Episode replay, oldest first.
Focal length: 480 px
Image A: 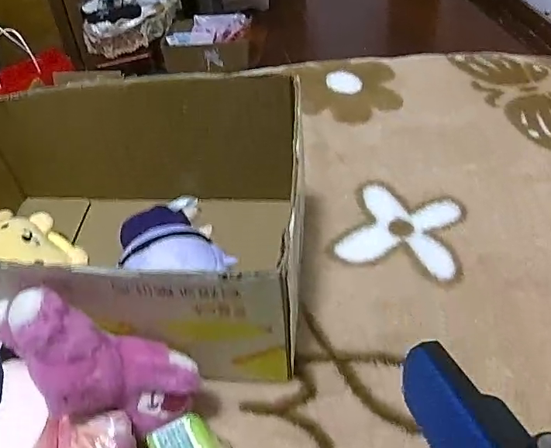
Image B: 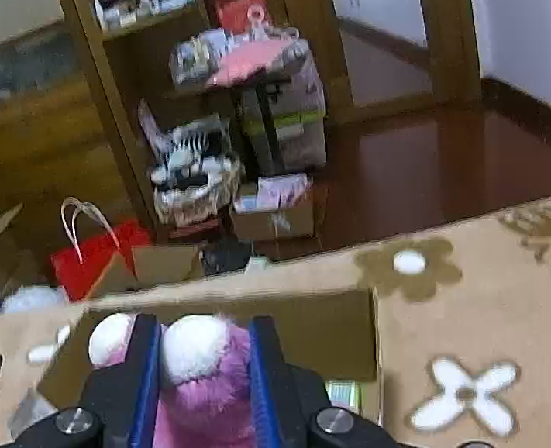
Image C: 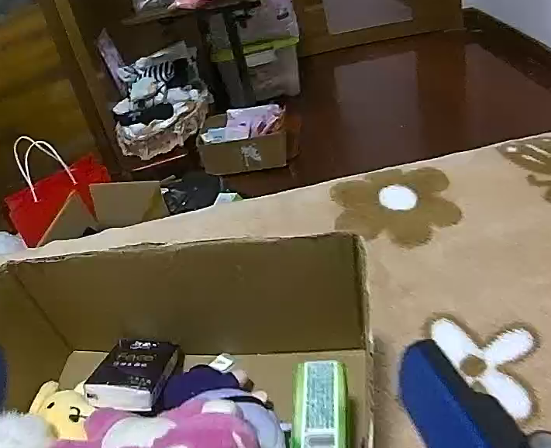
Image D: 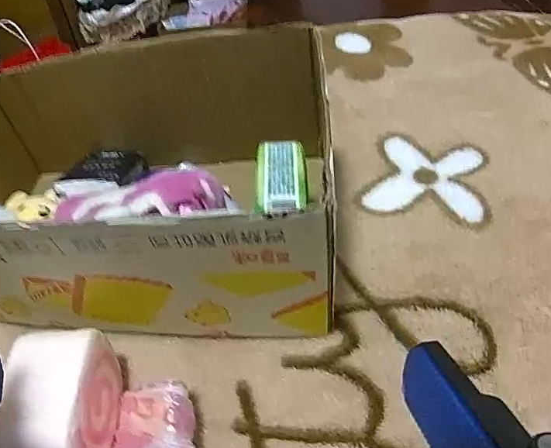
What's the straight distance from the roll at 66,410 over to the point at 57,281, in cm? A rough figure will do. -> 7
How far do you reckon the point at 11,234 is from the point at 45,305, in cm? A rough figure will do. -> 7
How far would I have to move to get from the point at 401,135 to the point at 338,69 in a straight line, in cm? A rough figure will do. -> 10
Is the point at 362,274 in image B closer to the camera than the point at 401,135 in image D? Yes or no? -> no
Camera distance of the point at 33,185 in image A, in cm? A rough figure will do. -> 36
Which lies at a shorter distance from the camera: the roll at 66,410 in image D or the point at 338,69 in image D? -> roll at 66,410 in image D
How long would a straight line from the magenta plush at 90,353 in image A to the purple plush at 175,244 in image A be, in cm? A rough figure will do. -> 10
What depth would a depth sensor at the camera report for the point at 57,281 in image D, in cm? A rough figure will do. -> 23
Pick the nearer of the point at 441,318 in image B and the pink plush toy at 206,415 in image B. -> pink plush toy at 206,415 in image B
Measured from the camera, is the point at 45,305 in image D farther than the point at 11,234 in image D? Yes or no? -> yes
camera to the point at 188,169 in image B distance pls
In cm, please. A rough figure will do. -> 140
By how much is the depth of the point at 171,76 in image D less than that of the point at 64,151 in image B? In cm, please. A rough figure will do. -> 115
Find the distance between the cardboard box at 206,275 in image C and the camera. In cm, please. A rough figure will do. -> 28
